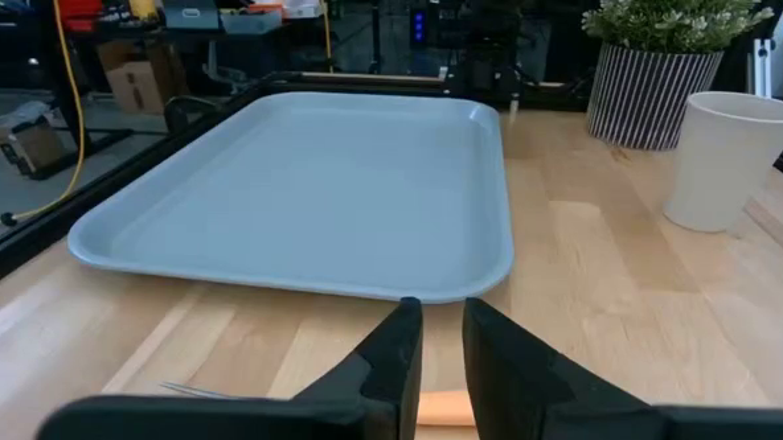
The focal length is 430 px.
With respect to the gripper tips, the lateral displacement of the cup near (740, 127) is 25.3 cm right.
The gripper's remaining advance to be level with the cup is 24.6 cm.
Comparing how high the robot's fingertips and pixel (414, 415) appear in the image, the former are higher.
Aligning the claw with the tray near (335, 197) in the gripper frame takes 8.0 cm left and 5.2 cm down.
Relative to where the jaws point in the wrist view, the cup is 2.7 cm up.
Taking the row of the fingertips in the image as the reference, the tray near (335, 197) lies above it.
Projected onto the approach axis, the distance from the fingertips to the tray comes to 33.7 cm.
